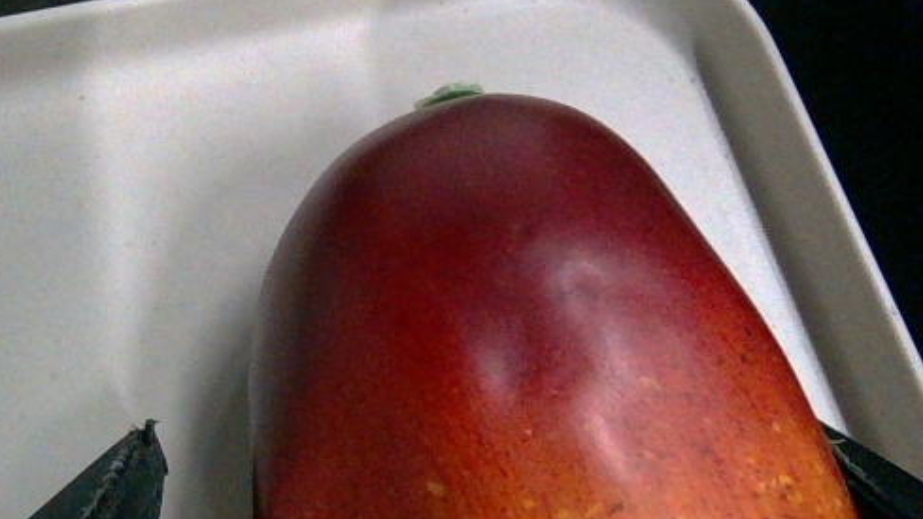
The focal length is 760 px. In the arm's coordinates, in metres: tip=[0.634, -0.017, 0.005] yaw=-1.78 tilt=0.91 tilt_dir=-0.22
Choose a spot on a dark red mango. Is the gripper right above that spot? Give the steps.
Dark red mango: pixel (567, 421)
Spot straight below the gripper: (463, 435)
Gap right in the image ≈ 0.007 m
Gap up in the image ≈ -0.004 m
Image right, in the arm's axes = (cos(yaw), sin(yaw)) = (cos(-1.78), sin(-1.78)) = (-0.208, -0.978)
Image up, in the arm's axes = (-sin(yaw), cos(yaw)) = (0.978, -0.208)
Move = gap right · image right + gap up · image up = 0.007 · (-0.208, -0.978) + (-0.004) · (0.978, -0.208) = (-0.005, -0.006) m
Goal = tip + move = (0.634, -0.017) + (-0.005, -0.006) = (0.629, -0.023) m
Distance to move = √((-0.005)² + (-0.006)²) = 0.008 m
Lined up (within 0.02 m)? 0.008 < 0.02, so yes
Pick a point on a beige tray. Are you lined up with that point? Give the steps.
Beige tray: pixel (21, 231)
Spot straight below the gripper: (463, 435)
Gap right in the image ≈ -0.069 m
Gap up in the image ≈ 0.037 m
Image right, in the arm's axes = (cos(yaw), sin(yaw)) = (cos(-1.78), sin(-1.78)) = (-0.208, -0.978)
Image up, in the arm's axes = (-sin(yaw), cos(yaw)) = (0.978, -0.208)
Move = gap right · image right + gap up · image up = -0.069 · (-0.208, -0.978) + 0.037 · (0.978, -0.208) = (0.051, 0.060) m
Goal = tip + move = (0.634, -0.017) + (0.051, 0.060) = (0.685, 0.043) m
Distance to move = √(0.051² + 0.060²) = 0.079 m
Lined up (within 0.02 m)? 0.079 ≥ 0.02, so no
